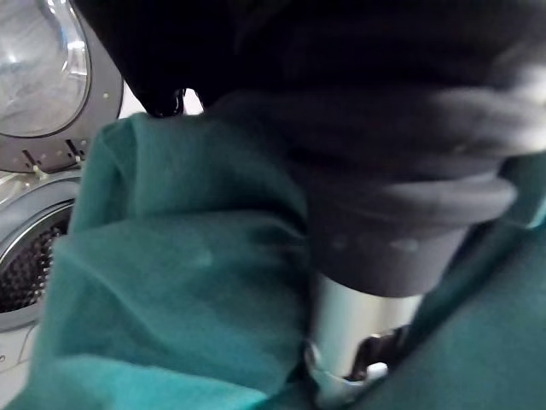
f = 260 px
How far away does the point at (x=503, y=370) sit from the point where this was shot? (Unit: millimeters) Use a full sentence.
The photo places the point at (x=503, y=370) at a depth of 79mm.
If I'm looking through this camera, how far away is the point at (x=422, y=197)? (Unit: millimeters) Use a full sentence.
The range from the camera to the point at (x=422, y=197) is 56mm.
Report the depth value at the point at (x=490, y=311). (Unit: millimeters) Use a full sentence.
Relative to the camera, the point at (x=490, y=311) sits at a depth of 83mm.
How far does the camera sit from the point at (x=393, y=273)? (Unit: millimeters) Use a full sentence.
The estimated depth of the point at (x=393, y=273) from the camera is 68mm.
I'd like to know which is nearer the camera: the point at (x=395, y=396) or the point at (x=36, y=184). Use a full sentence.
Between the point at (x=36, y=184) and the point at (x=395, y=396), the nearer to the camera turns out to be the point at (x=395, y=396).
